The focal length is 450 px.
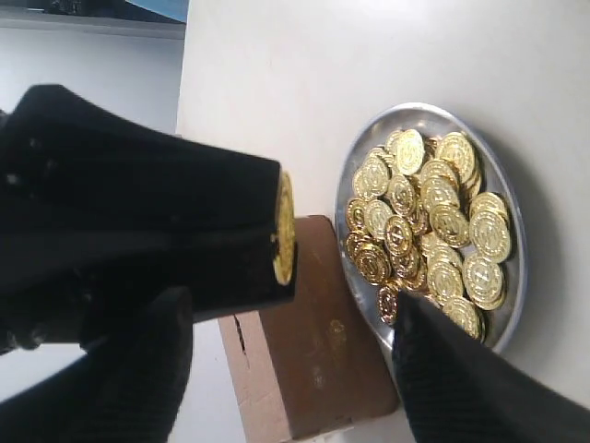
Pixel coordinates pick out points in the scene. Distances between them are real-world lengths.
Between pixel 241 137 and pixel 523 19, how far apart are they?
1.559ft

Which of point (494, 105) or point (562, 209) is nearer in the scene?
point (562, 209)

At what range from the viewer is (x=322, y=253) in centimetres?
45.8

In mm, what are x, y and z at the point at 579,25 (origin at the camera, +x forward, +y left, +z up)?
(238, -148, 91)

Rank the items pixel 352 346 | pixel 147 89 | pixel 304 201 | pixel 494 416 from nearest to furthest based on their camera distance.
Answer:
pixel 494 416, pixel 352 346, pixel 304 201, pixel 147 89

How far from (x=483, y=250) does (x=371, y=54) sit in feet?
0.636

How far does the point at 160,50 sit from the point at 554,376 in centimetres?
148.4

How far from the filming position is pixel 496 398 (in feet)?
0.233

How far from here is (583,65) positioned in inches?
9.39

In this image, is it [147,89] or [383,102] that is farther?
[147,89]

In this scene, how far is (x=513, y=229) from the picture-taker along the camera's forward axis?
276 mm

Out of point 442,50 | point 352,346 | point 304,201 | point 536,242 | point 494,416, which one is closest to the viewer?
point 494,416

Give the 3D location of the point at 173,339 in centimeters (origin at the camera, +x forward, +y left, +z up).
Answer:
(10.1, 2.7, -3.1)

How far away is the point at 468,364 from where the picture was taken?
82mm

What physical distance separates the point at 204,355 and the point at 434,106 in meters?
0.628

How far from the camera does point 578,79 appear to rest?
241mm

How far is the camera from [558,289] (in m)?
0.262

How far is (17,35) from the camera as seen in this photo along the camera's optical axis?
4.404ft

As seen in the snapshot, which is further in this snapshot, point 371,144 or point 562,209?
point 371,144

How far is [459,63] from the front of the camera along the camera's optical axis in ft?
1.015

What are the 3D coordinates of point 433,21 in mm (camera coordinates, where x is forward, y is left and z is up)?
(327, -100, 128)

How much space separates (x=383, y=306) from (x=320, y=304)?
61 mm

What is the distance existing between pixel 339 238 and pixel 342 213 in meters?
0.025
